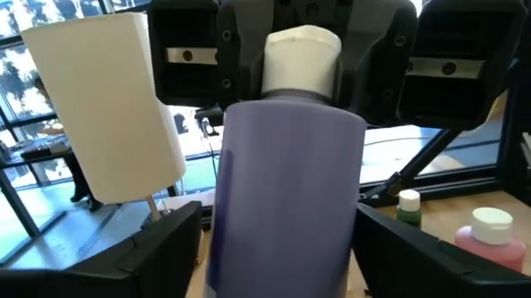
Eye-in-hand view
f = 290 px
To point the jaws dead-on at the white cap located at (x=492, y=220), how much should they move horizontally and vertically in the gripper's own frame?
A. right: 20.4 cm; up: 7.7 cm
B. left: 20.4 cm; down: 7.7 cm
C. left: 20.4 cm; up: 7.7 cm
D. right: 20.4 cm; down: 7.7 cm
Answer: D. right: 20.4 cm; down: 7.7 cm
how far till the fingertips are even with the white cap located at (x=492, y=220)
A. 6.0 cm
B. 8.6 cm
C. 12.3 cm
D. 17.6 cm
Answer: C. 12.3 cm
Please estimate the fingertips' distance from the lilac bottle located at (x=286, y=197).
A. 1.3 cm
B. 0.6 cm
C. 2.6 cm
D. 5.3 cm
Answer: C. 2.6 cm
